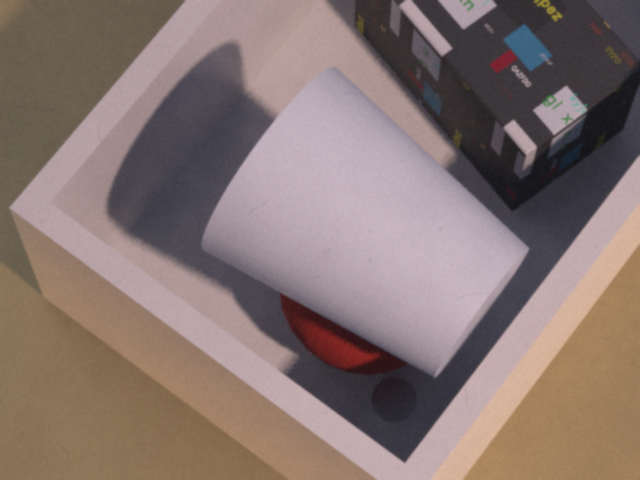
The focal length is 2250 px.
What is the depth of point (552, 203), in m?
1.025
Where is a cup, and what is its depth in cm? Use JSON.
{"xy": [364, 227], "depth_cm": 85.6}
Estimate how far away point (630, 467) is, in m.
0.989
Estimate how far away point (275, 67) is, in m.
1.047
